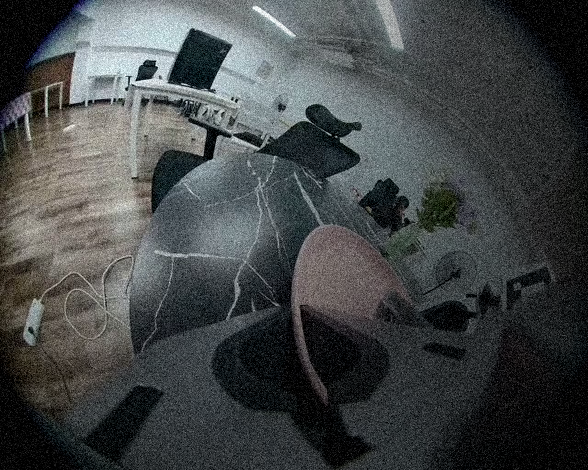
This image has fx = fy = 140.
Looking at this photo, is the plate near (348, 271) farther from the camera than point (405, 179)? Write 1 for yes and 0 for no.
0
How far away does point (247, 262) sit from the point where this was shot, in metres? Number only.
0.12
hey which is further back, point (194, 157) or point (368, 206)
point (368, 206)
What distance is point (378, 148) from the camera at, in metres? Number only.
2.20
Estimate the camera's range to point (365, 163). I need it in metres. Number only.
2.34
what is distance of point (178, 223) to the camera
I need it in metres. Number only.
0.10
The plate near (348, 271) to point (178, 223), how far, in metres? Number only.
0.21
